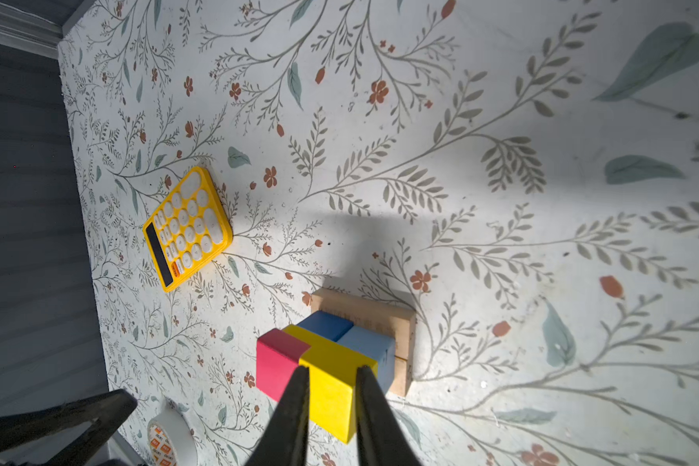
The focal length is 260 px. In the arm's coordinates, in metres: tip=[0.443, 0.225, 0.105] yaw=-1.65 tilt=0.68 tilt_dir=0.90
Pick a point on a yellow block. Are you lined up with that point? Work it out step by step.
Yellow block: pixel (332, 361)
Where the gripper would land if lowered straight down: (409, 298)
Offset right in the picture ≈ -0.018 m
Offset up in the picture ≈ -0.013 m
Picture right, in the arm's axes = (cos(yaw), sin(yaw)) = (cos(-1.65), sin(-1.65)) = (-0.079, -0.997)
Picture up, in the arm's axes = (-sin(yaw), cos(yaw)) = (0.997, -0.079)
Move = offset right * picture right + offset up * picture up = -0.018 * (-0.079, -0.997) + (-0.013) * (0.997, -0.079) = (-0.012, 0.019) m
Target = tip + move = (0.443, 0.225) + (-0.012, 0.019) = (0.431, 0.244) m
Distance to move = sqrt((-0.012)^2 + 0.019^2) = 0.022 m
Lined up (within 0.02 m)? 0.022 >= 0.02, so no
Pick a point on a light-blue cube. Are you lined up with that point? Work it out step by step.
Light-blue cube: pixel (371, 344)
Where the gripper would land if lowered straight down: (409, 298)
Offset right in the picture ≈ -0.013 m
Offset up in the picture ≈ -0.020 m
Picture right, in the arm's axes = (cos(yaw), sin(yaw)) = (cos(-1.65), sin(-1.65)) = (-0.079, -0.997)
Picture up, in the arm's axes = (-sin(yaw), cos(yaw)) = (0.997, -0.079)
Move = offset right * picture right + offset up * picture up = -0.013 * (-0.079, -0.997) + (-0.020) * (0.997, -0.079) = (-0.019, 0.015) m
Target = tip + move = (0.443, 0.225) + (-0.019, 0.015) = (0.424, 0.240) m
Distance to move = sqrt((-0.019)^2 + 0.015^2) = 0.024 m
Lined up (within 0.02 m)? 0.024 >= 0.02, so no
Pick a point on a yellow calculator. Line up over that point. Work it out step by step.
Yellow calculator: pixel (188, 229)
Where the gripper would land if lowered straight down: (409, 298)
Offset right in the picture ≈ -0.232 m
Offset up in the picture ≈ 0.031 m
Picture right, in the arm's axes = (cos(yaw), sin(yaw)) = (cos(-1.65), sin(-1.65)) = (-0.079, -0.997)
Picture up, in the arm's axes = (-sin(yaw), cos(yaw)) = (0.997, -0.079)
Move = offset right * picture right + offset up * picture up = -0.232 * (-0.079, -0.997) + 0.031 * (0.997, -0.079) = (0.049, 0.229) m
Target = tip + move = (0.443, 0.225) + (0.049, 0.229) = (0.492, 0.454) m
Distance to move = sqrt(0.049^2 + 0.229^2) = 0.234 m
Lined up to begin with (within 0.02 m)? 0.234 >= 0.02, so no
